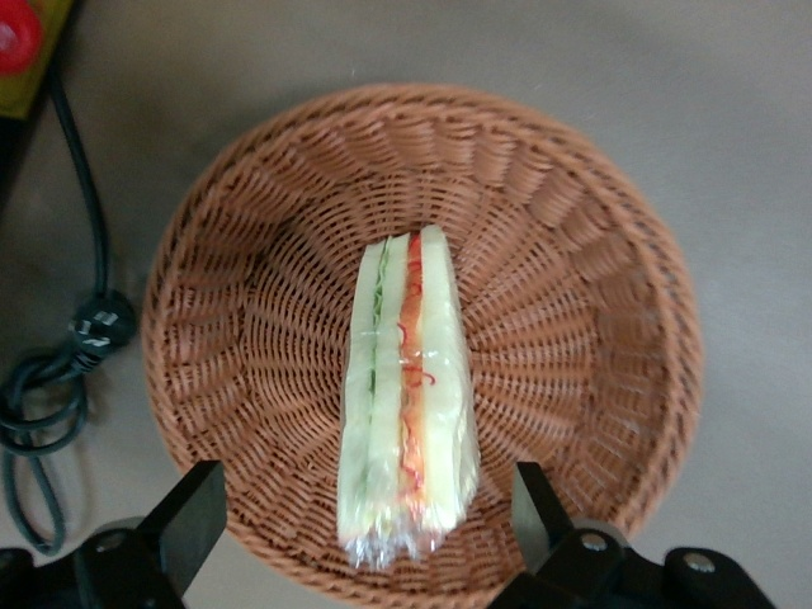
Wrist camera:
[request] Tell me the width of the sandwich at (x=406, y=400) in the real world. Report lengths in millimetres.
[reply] 58 millimetres
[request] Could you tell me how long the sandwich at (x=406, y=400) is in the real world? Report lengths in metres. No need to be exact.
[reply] 0.15 metres
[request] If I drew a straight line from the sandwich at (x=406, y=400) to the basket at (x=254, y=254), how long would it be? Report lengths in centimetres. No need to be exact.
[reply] 14 centimetres
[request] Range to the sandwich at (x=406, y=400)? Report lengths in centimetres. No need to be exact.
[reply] 21 centimetres
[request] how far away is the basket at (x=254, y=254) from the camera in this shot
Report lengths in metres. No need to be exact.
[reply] 0.29 metres
